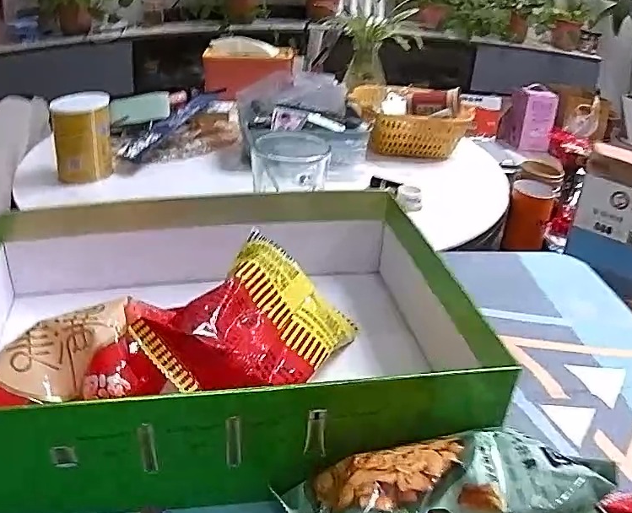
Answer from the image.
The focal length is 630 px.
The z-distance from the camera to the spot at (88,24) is 2069 mm.
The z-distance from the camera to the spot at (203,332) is 280 mm.
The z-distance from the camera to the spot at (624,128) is 2680 mm.
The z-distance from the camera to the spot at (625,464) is 302 mm.
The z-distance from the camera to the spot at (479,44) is 2420 mm.
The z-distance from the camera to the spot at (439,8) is 2371 mm.
